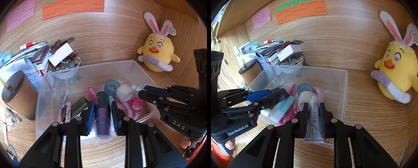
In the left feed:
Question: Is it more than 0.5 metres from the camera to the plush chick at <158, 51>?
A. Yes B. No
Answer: B.

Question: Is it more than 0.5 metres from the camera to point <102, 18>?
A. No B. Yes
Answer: A.

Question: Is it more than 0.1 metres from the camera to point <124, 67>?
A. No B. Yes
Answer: B.

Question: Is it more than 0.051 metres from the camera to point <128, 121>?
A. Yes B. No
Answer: A.

